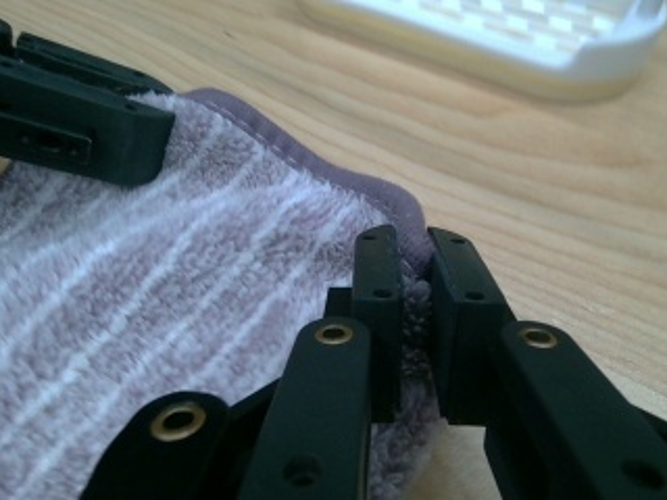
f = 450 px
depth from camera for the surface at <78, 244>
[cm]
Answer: 12.4 centimeters
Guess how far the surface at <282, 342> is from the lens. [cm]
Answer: 9.9 centimeters
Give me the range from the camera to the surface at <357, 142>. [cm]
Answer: 16.7 centimeters
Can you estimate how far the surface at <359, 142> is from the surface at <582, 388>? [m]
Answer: 0.127 meters
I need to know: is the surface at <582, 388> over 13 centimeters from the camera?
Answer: No
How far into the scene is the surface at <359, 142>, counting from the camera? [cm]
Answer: 16.7 centimeters
